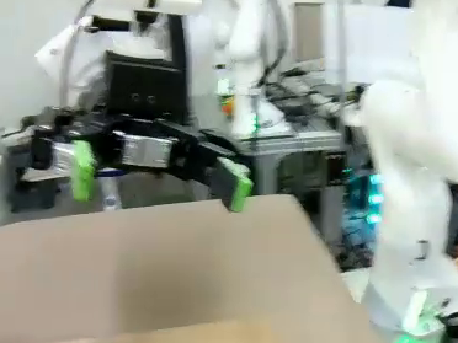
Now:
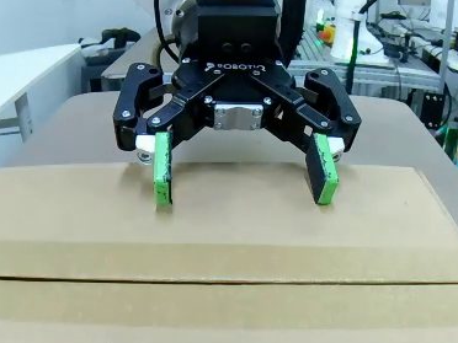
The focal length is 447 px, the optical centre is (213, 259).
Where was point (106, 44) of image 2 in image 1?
[26, 132]
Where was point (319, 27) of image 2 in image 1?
[221, 99]
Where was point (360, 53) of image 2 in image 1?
[261, 126]
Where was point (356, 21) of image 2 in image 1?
[254, 96]
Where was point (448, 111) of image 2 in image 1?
[355, 159]
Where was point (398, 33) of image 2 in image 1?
[300, 92]
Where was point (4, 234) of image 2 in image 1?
out of view
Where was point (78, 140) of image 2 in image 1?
[10, 283]
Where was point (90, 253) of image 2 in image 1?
out of view
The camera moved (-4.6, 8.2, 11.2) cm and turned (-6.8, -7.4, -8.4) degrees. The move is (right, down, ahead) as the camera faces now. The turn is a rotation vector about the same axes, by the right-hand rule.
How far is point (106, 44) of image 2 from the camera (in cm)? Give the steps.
Same point in image 1: (26, 132)
Lens distortion: too large to triangulate
Depth by eye ≈ 257.4 cm
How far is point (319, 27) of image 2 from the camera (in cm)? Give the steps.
Same point in image 1: (221, 99)
Lens distortion: too large to triangulate
Depth by eye ≈ 179.8 cm
